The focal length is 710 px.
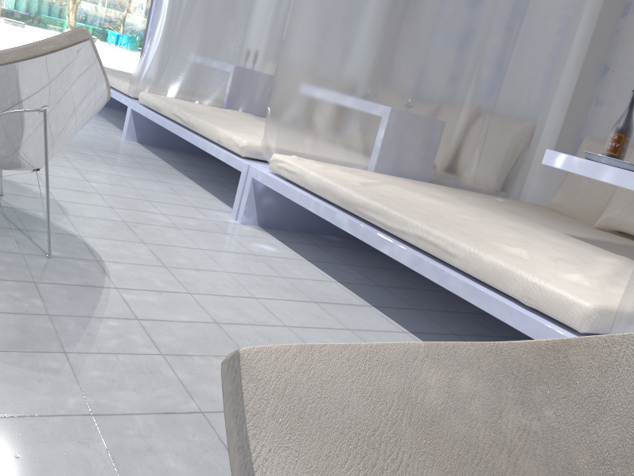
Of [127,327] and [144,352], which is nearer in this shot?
[144,352]

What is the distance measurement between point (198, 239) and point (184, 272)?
53cm

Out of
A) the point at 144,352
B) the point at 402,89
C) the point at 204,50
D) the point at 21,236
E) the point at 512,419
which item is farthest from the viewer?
the point at 204,50

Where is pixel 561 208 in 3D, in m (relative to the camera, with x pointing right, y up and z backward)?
(1.44, 0.18, -4.20)

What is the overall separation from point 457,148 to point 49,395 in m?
3.19

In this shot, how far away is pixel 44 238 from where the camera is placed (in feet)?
8.25

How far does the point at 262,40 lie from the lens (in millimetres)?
5795

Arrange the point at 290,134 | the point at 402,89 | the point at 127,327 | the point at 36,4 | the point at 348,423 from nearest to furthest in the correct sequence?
the point at 348,423 < the point at 127,327 < the point at 290,134 < the point at 402,89 < the point at 36,4

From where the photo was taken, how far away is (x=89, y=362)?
1680mm

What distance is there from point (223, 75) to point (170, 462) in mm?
4660

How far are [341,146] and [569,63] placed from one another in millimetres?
1693

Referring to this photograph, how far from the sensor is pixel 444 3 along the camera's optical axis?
151 inches

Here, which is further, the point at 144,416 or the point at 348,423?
the point at 144,416

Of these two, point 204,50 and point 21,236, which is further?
point 204,50

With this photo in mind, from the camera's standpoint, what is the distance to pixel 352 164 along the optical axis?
388cm

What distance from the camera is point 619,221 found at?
3.79 m

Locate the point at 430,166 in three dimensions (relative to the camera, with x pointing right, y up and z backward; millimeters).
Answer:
(668, 419, -4168)

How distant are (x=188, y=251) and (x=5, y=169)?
2.50 ft

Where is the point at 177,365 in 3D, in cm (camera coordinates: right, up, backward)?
(-36, -33, -179)

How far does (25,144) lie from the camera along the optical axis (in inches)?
93.9

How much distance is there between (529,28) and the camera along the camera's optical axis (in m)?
4.18

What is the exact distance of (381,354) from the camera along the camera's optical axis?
0.89 meters

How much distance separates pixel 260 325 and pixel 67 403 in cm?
84
